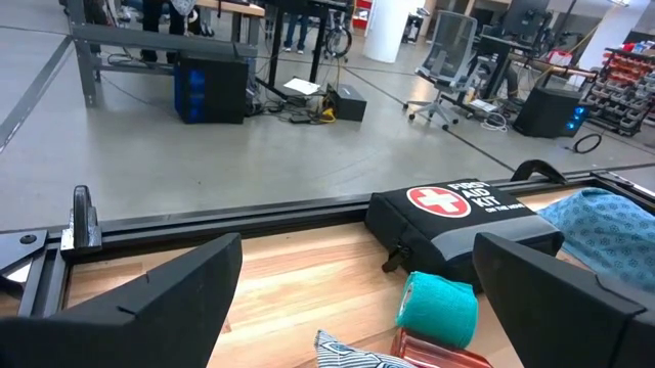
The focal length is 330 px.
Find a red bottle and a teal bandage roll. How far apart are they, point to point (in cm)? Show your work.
Red bottle: pixel (420, 351), depth ≈ 23.4 cm
Teal bandage roll: pixel (437, 313), depth ≈ 24.9 cm
Difference in the image plane ≈ 2.7 cm
Depth difference = 24.9 − 23.4 = 1.5 cm
Straight-line distance = √(difference in the image plane² + depth difference²) = √(2.7² + 1.5²) = 3.1 cm
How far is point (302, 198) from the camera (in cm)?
198.3
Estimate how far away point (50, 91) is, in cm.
252.7
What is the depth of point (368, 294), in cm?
30.3
